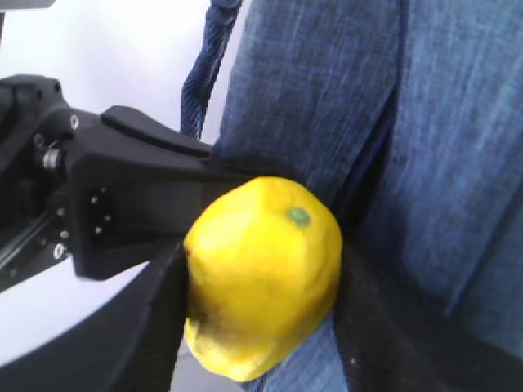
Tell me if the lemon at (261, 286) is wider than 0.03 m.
Yes.
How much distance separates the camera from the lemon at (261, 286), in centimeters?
10.1 cm.
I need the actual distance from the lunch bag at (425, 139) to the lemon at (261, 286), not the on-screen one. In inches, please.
2.2 in.
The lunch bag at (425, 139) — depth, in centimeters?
10.2 cm.
